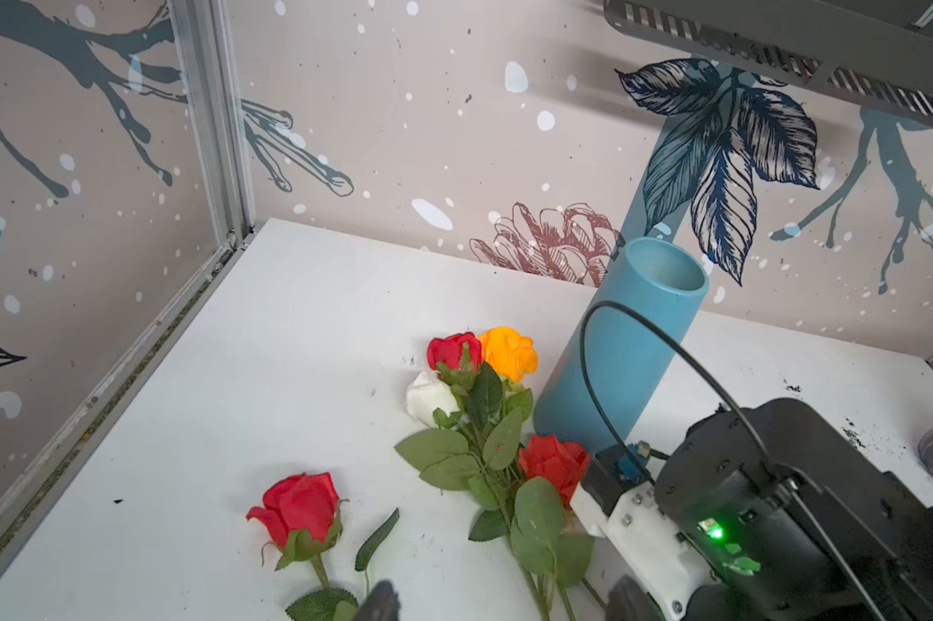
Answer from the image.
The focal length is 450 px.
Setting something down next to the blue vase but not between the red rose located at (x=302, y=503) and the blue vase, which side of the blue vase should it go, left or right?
right
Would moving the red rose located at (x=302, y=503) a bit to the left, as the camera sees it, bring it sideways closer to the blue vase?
no
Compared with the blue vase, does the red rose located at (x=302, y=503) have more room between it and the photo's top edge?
yes
